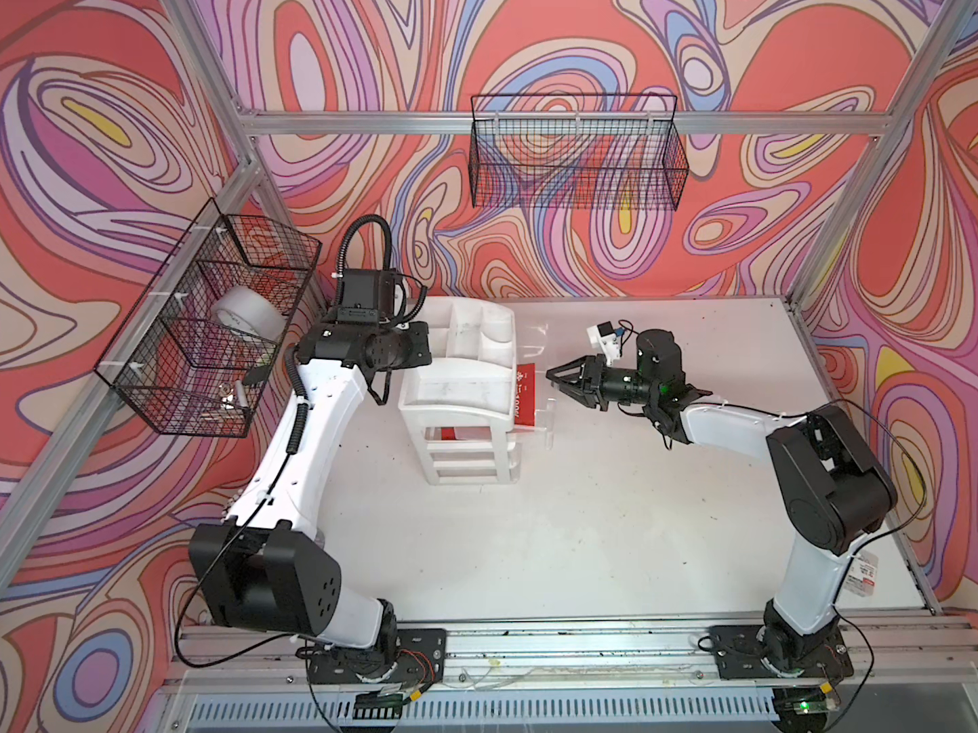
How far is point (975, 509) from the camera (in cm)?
75.8
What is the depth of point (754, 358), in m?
1.12
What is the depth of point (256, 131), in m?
0.91
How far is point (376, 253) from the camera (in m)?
1.16
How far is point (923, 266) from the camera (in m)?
0.85
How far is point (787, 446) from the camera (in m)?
0.51
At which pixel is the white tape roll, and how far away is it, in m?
(246, 311), 0.749 m
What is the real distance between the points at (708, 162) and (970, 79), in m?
0.40
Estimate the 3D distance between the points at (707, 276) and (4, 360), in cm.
122.3
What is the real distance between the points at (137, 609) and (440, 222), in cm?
83.5
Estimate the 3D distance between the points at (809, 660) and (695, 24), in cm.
98.8
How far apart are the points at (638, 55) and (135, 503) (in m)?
1.04
